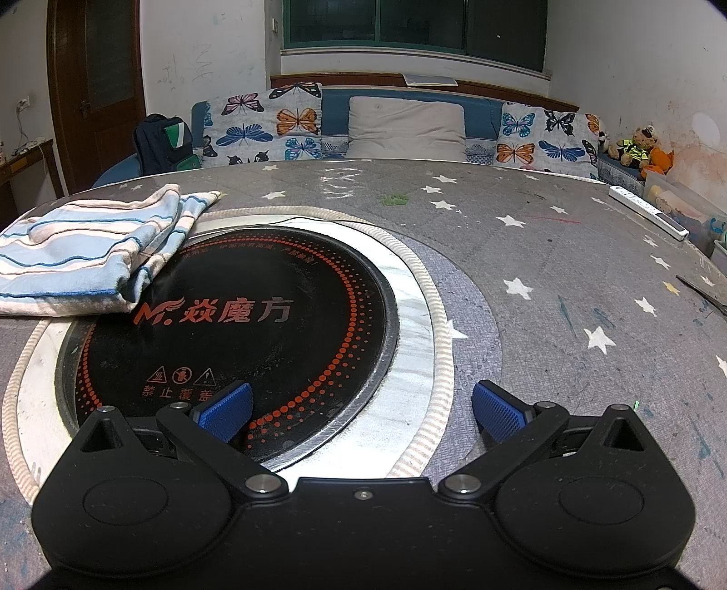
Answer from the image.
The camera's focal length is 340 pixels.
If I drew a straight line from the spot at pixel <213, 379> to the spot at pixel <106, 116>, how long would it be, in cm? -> 259.1 centimeters
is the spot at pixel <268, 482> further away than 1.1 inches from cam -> Yes
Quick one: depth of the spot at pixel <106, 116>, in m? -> 1.564 meters
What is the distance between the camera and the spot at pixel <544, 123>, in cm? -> 146.6 centimeters
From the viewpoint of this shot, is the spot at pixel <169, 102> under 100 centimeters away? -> No
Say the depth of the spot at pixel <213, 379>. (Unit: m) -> 0.158 meters
